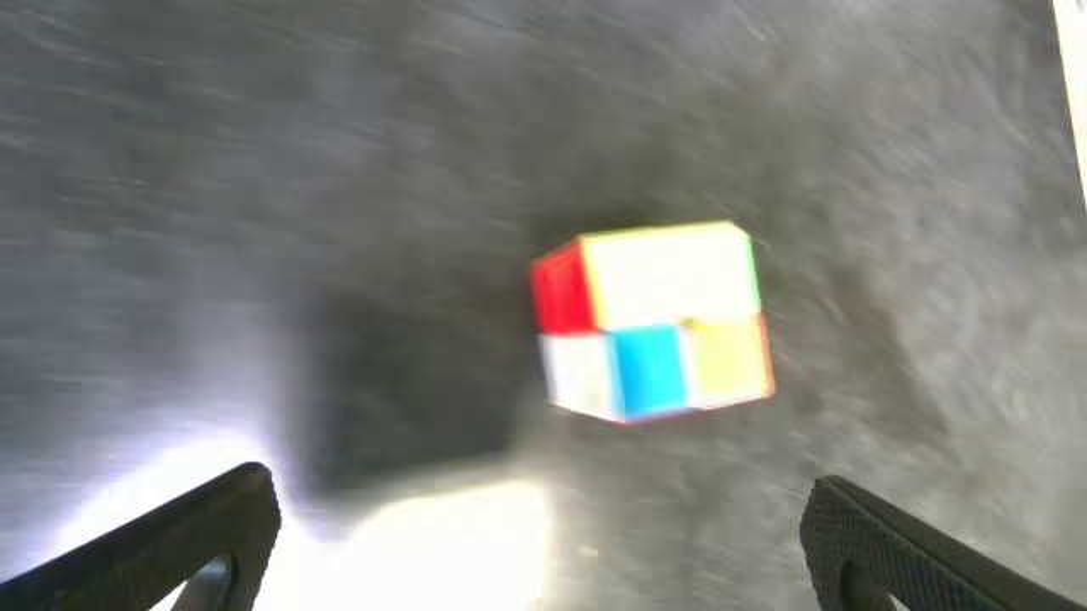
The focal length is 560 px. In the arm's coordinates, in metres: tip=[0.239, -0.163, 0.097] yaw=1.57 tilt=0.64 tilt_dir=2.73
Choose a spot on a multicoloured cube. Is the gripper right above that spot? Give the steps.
Multicoloured cube: at (651, 323)
Where the gripper would land: (465, 420)
Offset right in the picture ≈ 0.043 m
Offset up in the picture ≈ 0.032 m
Picture right, in the arm's axes = (cos(yaw), sin(yaw)) = (cos(1.57), sin(1.57)) = (0.001, 1.000)
Picture up, in the arm's axes = (-sin(yaw), cos(yaw)) = (-1.000, 0.001)
Move = offset right × picture right + offset up × picture up = 0.043 × (0.001, 1.000) + 0.032 × (-1.000, 0.001) = (-0.032, 0.043) m
Goal = tip + move = (0.239, -0.163) + (-0.032, 0.043) = (0.207, -0.120) m
Distance to move = √((-0.032)² + 0.043²) = 0.054 m
Lined up (within 0.02 m)? 0.054 ≥ 0.02, so no
